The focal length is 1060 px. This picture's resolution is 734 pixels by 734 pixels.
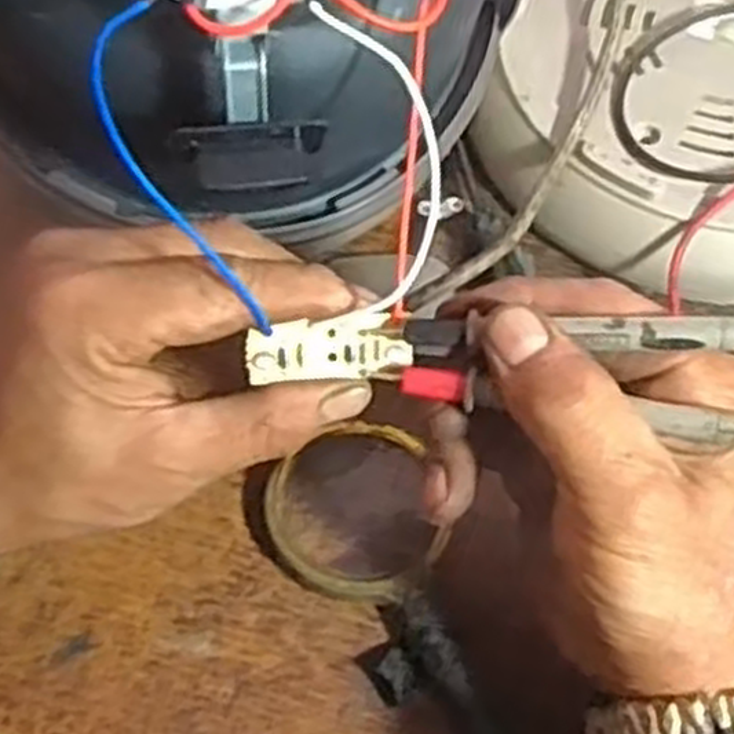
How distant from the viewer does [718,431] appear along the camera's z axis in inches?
11.31

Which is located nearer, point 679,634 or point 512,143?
point 679,634

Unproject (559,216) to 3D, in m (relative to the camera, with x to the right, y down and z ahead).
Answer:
(0.079, -0.062, 0.439)

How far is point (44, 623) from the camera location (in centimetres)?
36.4

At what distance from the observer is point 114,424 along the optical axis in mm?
294

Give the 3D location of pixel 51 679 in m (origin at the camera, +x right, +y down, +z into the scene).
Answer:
(-0.107, 0.105, 0.356)

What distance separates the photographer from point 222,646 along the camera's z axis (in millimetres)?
368

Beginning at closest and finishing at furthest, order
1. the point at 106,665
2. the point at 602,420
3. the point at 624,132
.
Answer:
the point at 602,420 < the point at 106,665 < the point at 624,132

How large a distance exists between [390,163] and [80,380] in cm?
17.6

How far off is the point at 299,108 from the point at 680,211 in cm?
17.6

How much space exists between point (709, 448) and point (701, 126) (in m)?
0.205

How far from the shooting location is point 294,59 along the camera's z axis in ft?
1.040

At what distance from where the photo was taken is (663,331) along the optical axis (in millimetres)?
290

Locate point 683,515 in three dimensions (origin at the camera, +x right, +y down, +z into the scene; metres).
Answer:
(0.083, 0.039, 0.283)

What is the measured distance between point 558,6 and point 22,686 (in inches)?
14.02

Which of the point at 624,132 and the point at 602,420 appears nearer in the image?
the point at 602,420

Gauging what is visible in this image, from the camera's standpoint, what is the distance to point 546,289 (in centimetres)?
30.3

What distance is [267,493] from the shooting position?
0.386m

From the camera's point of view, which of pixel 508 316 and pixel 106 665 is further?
pixel 106 665

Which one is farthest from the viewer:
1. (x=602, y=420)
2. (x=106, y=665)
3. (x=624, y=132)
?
(x=624, y=132)

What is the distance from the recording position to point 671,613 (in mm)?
285

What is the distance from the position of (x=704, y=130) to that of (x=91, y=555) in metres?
0.300

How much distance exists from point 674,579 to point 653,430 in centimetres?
3.9
